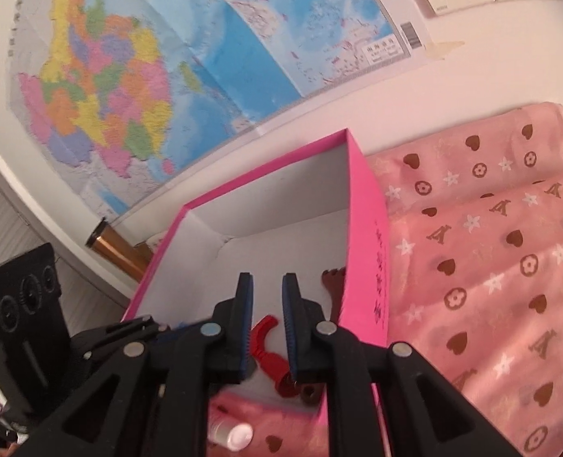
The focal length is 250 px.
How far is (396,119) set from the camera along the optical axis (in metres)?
0.242

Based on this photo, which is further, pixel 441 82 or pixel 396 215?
pixel 396 215

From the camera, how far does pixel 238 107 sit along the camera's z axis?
11.18 inches

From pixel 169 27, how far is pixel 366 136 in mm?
279

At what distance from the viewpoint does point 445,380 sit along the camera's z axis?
5.1cm

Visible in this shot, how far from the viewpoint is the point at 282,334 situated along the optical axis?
254mm

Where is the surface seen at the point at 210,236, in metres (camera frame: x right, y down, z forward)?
(-0.124, 0.014, 0.424)

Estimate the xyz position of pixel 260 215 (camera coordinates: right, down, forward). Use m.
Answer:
(-0.031, -0.019, 0.364)

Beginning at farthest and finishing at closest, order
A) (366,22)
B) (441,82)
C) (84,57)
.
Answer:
(84,57), (441,82), (366,22)

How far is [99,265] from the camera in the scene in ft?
4.009

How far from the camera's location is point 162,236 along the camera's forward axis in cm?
54.8

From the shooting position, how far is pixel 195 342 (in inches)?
2.65

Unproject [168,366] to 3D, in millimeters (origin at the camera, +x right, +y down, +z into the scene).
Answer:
(-32, 41, 59)

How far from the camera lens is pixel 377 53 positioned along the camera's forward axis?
192 mm

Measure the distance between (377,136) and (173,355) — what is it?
290 mm

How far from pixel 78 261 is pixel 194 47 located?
1.477 meters

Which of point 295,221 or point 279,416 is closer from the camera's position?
point 279,416

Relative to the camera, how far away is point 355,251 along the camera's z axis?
0.488 ft

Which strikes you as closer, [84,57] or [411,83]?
[411,83]

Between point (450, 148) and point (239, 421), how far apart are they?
1.206 ft

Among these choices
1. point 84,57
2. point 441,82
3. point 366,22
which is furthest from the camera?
point 84,57

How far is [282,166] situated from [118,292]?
152.1 centimetres

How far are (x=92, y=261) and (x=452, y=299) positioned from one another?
1.644 metres
